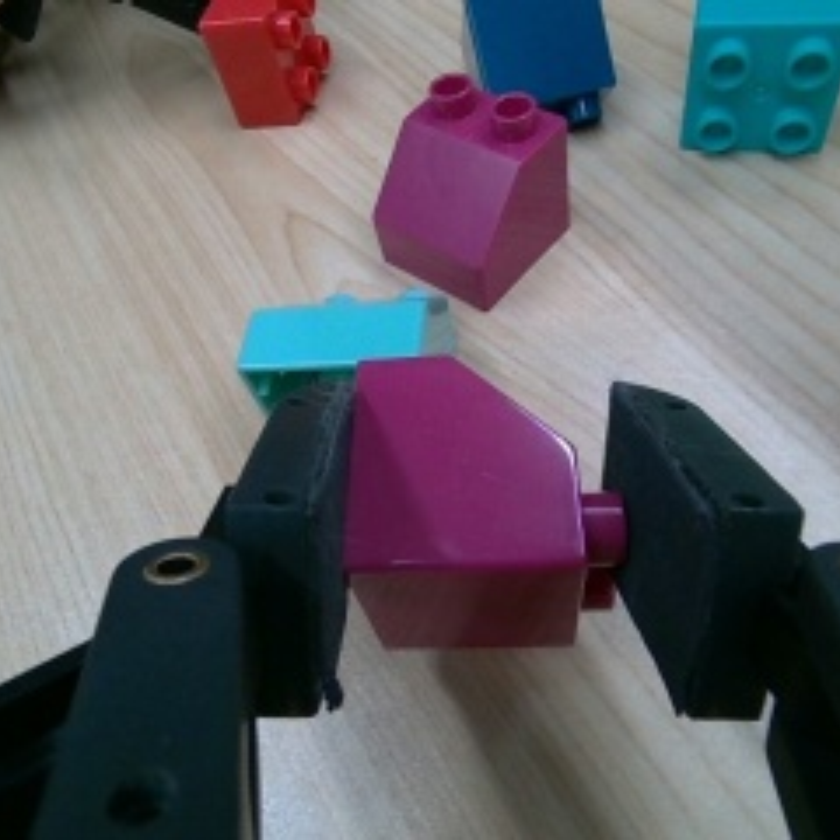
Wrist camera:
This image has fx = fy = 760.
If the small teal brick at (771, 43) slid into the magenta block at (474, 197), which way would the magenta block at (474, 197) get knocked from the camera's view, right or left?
left
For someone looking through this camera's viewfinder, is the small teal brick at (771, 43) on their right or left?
right
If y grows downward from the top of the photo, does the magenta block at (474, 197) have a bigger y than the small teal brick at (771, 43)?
yes
